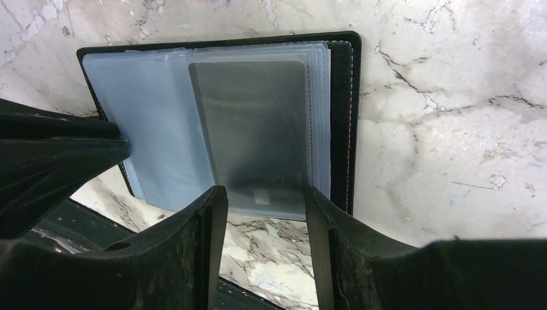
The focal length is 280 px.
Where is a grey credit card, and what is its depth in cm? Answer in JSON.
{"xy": [249, 93], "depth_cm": 13.4}
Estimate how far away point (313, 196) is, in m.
0.125
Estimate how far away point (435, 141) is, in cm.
12.6
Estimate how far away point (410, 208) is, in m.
0.146
